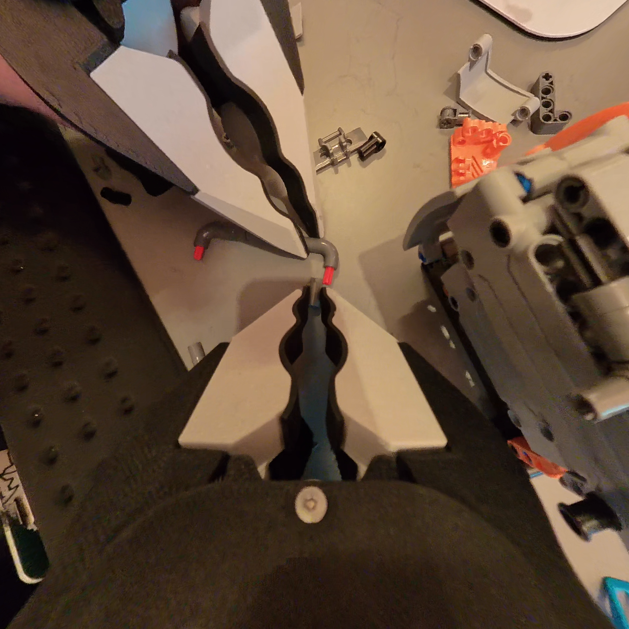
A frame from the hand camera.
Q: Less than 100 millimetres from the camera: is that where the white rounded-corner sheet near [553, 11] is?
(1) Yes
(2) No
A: 2
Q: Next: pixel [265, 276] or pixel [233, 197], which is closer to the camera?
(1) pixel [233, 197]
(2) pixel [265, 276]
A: 1
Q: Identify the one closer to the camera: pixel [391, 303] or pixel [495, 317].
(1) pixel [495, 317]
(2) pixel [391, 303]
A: 1
